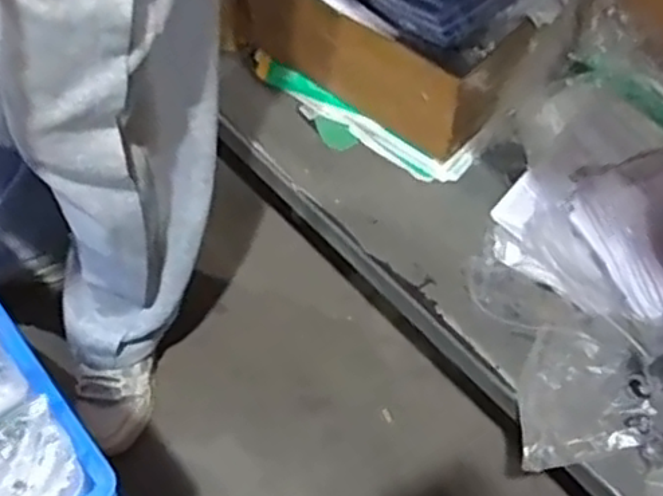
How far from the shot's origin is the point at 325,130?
1.105 metres

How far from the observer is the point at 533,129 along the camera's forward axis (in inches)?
42.68

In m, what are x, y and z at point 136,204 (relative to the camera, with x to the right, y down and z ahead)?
(-0.199, -0.042, 0.835)

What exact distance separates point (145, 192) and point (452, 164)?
414 millimetres

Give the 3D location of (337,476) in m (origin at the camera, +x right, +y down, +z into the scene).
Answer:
(0.007, 0.293, 1.003)

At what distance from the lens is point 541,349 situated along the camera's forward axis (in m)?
0.887

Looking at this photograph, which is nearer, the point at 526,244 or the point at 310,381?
the point at 526,244

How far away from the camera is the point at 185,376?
104.1 centimetres

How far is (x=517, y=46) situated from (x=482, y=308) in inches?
12.86

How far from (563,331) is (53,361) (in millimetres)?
678

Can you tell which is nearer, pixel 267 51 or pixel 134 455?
pixel 134 455

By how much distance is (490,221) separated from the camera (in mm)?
968

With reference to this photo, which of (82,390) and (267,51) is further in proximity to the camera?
(267,51)

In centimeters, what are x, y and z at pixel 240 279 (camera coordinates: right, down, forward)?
(-13.6, 5.0, 121.0)

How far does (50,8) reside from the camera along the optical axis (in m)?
0.652

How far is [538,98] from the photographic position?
107.1 centimetres

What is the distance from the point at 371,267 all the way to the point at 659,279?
32.2 centimetres

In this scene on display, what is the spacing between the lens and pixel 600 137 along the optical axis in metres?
0.986

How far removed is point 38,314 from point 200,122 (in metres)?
0.460

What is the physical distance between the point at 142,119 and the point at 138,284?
21.4 cm

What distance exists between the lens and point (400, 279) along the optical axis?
969 mm
